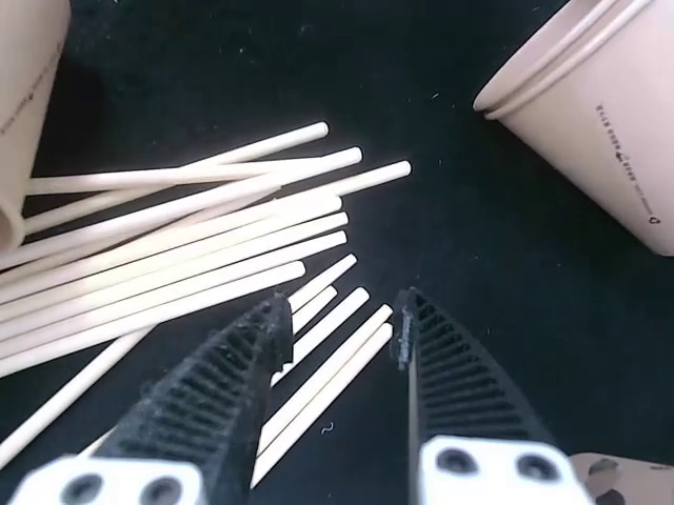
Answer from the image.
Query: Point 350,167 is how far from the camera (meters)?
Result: 0.187 meters
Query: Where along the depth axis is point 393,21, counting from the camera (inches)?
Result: 7.9 inches
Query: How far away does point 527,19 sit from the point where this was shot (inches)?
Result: 8.3 inches
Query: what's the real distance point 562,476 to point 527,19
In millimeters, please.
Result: 199 millimeters
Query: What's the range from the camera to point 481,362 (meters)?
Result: 0.103 meters
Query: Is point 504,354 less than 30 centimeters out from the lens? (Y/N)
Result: Y
